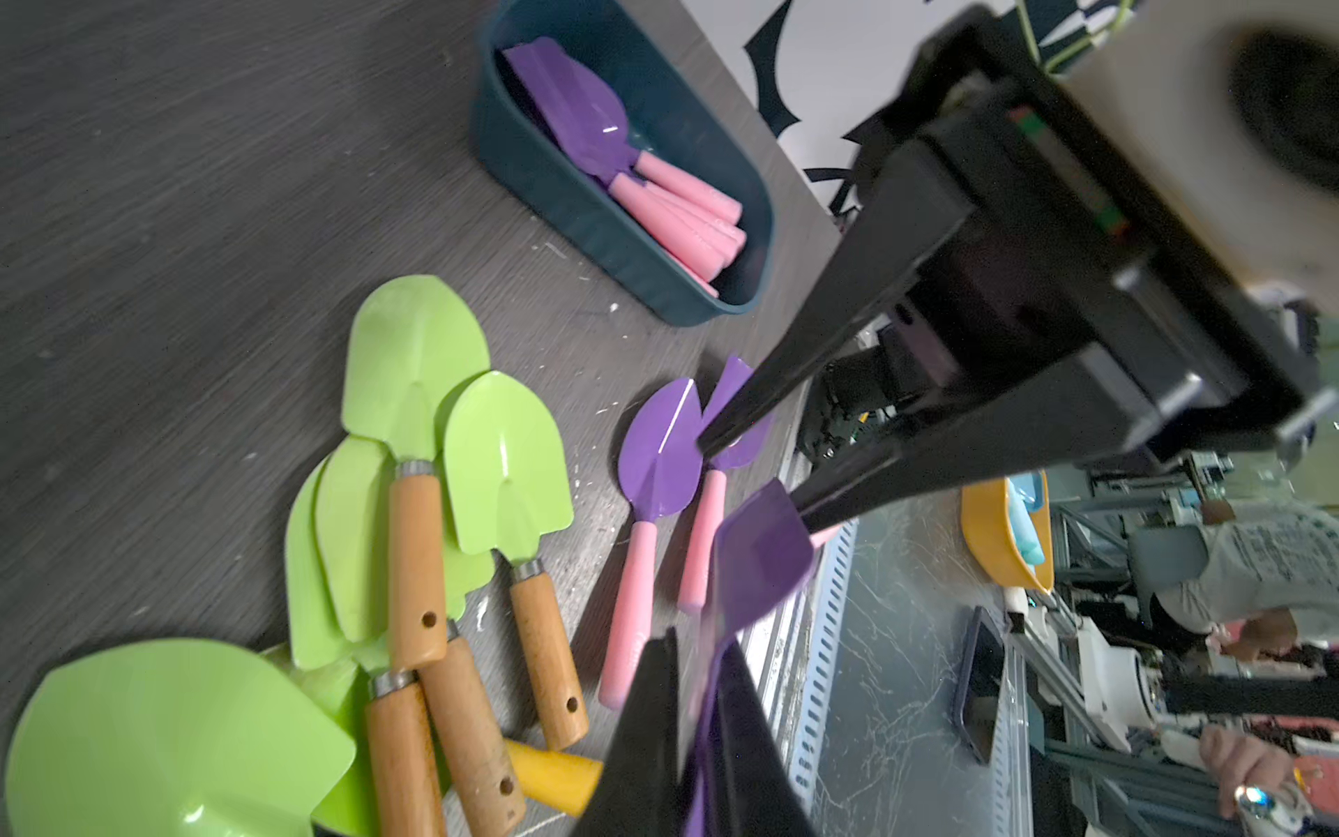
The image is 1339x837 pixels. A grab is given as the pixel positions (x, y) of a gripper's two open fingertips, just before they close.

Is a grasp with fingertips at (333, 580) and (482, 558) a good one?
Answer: Yes

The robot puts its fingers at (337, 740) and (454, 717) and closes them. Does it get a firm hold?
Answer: No

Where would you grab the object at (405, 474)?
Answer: [[358, 561], [463, 550]]

